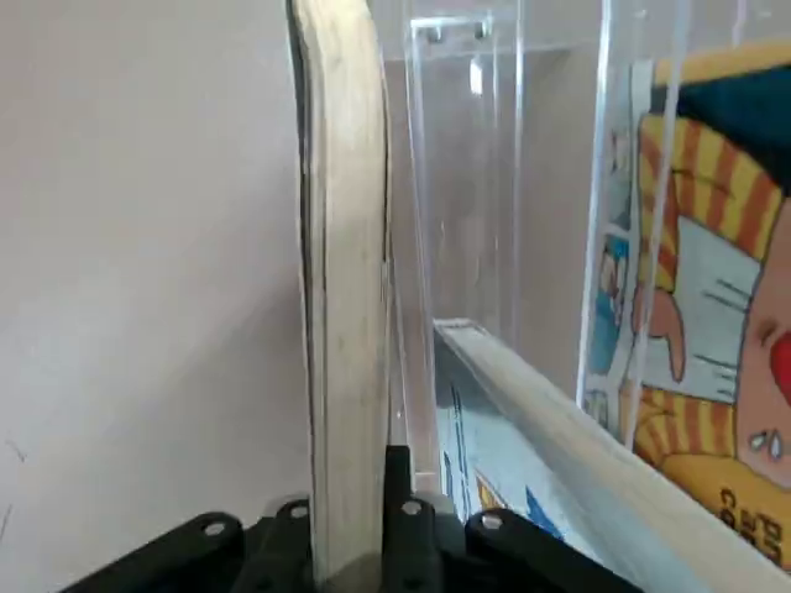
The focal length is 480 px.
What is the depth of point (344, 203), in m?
0.078
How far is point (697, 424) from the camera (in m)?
0.124
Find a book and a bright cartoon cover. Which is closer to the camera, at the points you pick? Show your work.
Book: at (345, 321), depth ≈ 8.2 cm
Bright cartoon cover: at (705, 297), depth ≈ 11.9 cm
Comparison: 8.2 < 11.9
Closer to the camera: book
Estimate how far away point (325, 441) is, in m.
0.086
